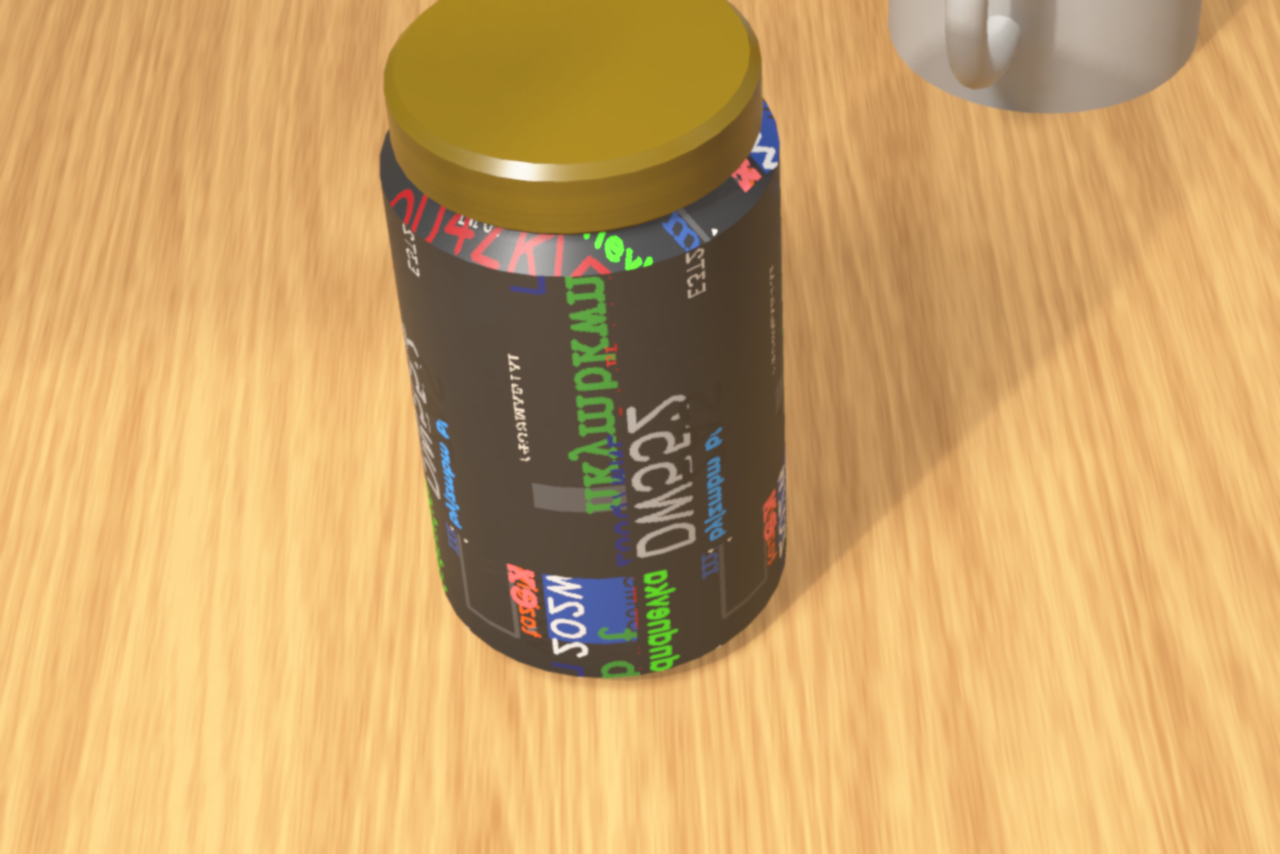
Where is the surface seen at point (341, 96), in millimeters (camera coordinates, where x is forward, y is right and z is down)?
(666, -77, -85)

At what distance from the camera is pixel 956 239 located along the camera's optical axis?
611mm

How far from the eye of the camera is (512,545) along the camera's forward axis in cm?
48.8

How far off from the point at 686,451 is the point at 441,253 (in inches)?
2.39

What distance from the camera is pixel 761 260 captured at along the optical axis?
460mm

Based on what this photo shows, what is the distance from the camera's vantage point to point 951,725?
50.2 centimetres

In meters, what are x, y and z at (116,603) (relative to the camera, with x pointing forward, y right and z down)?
(0.537, -0.109, 0.037)

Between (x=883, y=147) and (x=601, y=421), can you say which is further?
(x=883, y=147)

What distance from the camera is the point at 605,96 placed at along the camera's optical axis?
1.446 feet

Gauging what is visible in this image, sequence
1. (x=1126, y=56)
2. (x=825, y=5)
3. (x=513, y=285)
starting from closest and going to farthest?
1. (x=513, y=285)
2. (x=1126, y=56)
3. (x=825, y=5)

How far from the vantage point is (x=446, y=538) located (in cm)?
50.6

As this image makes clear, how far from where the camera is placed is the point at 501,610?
50.3cm

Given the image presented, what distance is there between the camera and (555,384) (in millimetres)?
455

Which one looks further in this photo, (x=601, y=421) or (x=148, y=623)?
(x=148, y=623)

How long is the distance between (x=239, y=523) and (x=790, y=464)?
0.390ft

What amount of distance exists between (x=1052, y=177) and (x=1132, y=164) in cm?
2.0

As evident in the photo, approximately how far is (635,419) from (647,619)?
0.052 m
